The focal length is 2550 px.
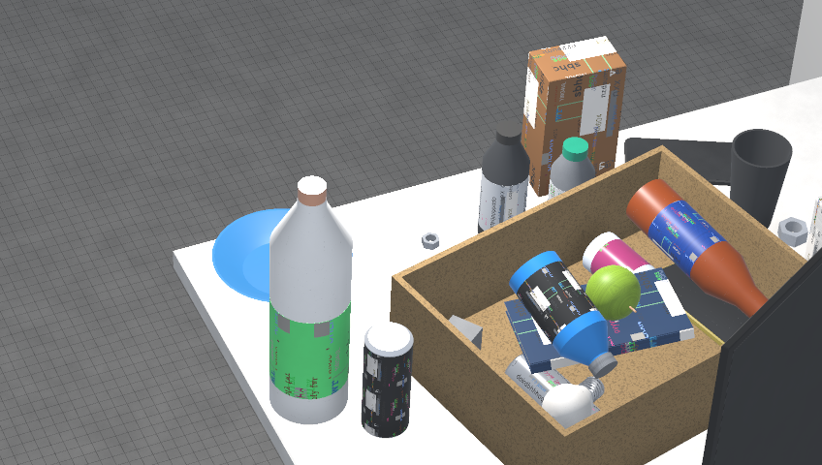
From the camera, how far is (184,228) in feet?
13.216

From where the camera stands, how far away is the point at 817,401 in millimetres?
2551

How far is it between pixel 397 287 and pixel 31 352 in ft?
3.716

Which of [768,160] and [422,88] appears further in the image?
[422,88]

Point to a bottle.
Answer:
(503, 177)

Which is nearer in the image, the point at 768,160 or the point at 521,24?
the point at 768,160

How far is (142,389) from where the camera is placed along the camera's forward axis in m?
3.758

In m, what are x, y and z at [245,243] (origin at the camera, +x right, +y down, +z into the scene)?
(-0.196, 0.013, 3.023)

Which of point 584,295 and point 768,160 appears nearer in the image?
point 584,295

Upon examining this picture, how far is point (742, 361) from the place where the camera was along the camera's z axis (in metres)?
2.309

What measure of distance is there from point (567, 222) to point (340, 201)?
1.159 m

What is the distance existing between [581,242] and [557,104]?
16.7 cm

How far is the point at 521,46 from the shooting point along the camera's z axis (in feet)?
14.483

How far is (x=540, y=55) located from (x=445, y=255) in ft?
1.044

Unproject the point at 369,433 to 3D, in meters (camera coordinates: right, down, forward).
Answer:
(-0.045, 0.221, 2.805)

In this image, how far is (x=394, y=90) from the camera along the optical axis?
4.309 m

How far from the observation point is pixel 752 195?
303.9 cm

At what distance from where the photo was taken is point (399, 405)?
2774 millimetres
